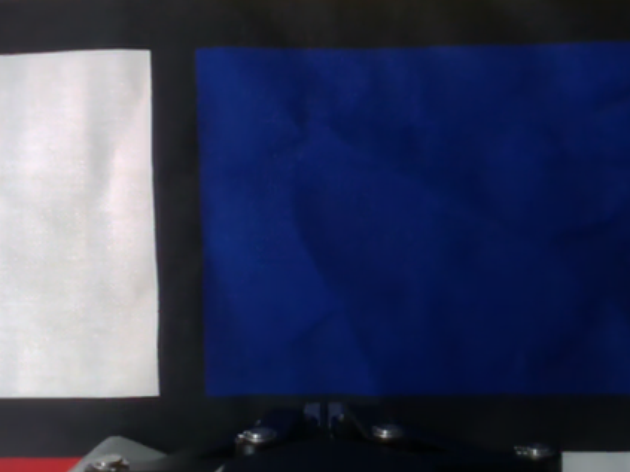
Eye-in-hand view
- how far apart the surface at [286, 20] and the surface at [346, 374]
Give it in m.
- 0.162m
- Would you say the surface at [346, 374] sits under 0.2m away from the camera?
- Nope
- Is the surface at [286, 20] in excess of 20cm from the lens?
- Yep
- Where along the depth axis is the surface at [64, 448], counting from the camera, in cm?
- 31.2cm
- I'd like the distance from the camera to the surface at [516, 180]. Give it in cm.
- 29.9cm
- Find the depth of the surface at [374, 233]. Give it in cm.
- 30.3cm
